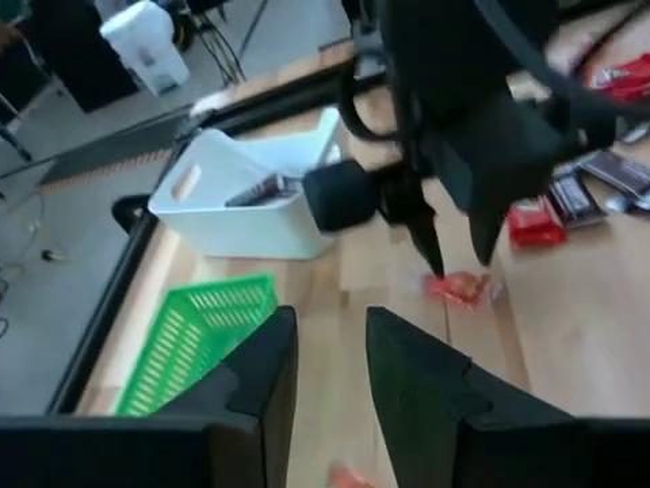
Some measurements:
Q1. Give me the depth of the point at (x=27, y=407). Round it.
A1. Approximately 1.7 metres

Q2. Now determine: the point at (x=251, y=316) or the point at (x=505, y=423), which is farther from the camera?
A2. The point at (x=251, y=316)

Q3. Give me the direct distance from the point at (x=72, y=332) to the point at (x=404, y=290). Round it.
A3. Approximately 2.0 metres

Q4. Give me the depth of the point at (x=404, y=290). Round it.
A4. Approximately 0.4 metres

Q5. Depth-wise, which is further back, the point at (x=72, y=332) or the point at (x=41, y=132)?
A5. The point at (x=41, y=132)

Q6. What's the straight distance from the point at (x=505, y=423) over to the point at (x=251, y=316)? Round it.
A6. Approximately 0.3 metres

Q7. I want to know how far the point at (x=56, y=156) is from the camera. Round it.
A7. Approximately 3.6 metres

